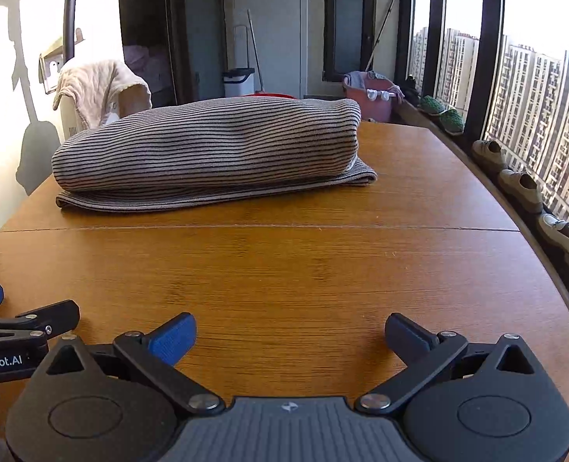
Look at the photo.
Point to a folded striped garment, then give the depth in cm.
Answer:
(209, 155), 23 centimetres
